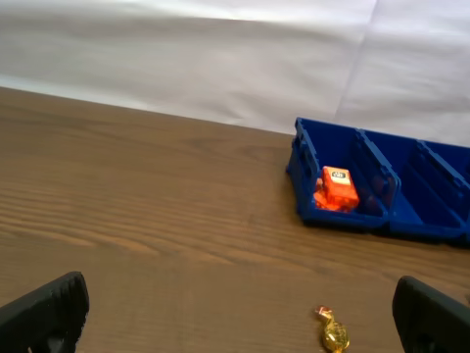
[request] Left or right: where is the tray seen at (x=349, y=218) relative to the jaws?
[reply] right
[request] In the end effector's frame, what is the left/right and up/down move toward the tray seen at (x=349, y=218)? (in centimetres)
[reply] right 12.0; down 13.7
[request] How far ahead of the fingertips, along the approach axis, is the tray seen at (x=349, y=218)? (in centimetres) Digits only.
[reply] 25.3
